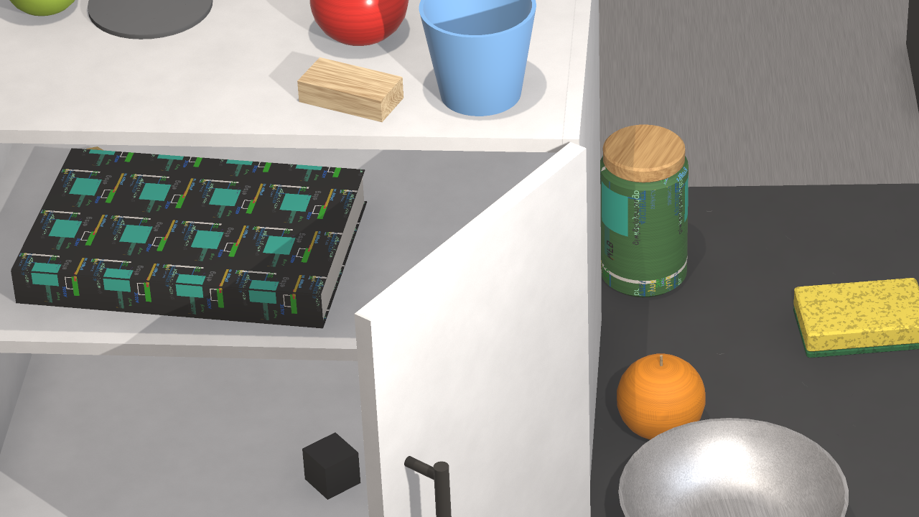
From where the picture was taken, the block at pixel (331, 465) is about 2.4 m away.
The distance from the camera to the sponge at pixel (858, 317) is 2.5 m.
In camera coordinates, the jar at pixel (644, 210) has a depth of 2.5 m.
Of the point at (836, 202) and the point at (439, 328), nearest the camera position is the point at (439, 328).
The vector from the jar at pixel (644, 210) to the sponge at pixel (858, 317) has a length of 0.2 m.
